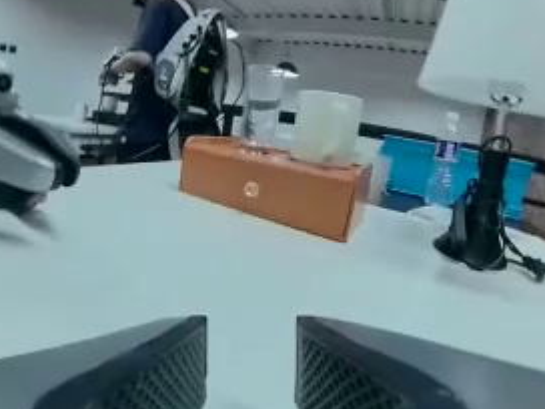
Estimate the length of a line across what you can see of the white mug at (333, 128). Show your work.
Physical size: about 8.0 cm
Edges: (296, 124), (358, 132)
Size in the image = sqrt((358 - 296)^2 + (132 - 124)^2) = 63 px
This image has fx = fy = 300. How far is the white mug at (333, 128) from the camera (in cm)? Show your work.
Depth = focal length * physical size / size in the image = 300 * 8.0 / 63 = 38.1 cm
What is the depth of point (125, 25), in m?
3.96
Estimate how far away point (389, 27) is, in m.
4.06
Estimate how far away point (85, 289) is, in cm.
17.4
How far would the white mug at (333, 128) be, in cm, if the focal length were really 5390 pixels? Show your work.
Depth = focal length * physical size / size in the image = 5390 * 8.0 / 63 = 684.4 cm
